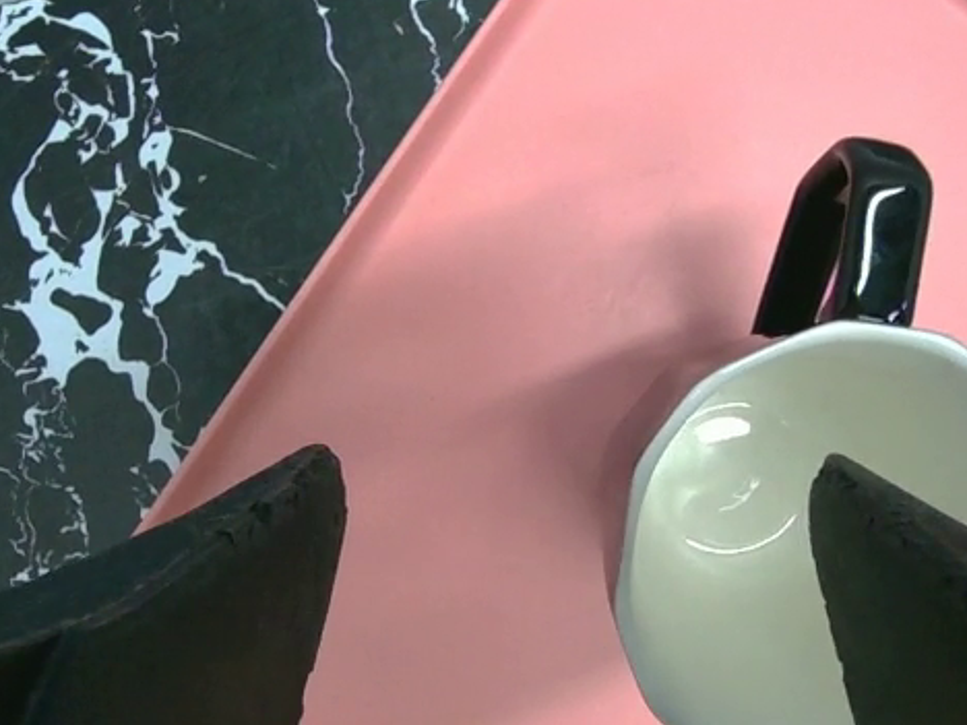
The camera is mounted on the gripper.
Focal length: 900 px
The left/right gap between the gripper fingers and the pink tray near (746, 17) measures 4.8 centimetres to the right.
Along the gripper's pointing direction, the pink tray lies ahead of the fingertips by 15.8 centimetres.
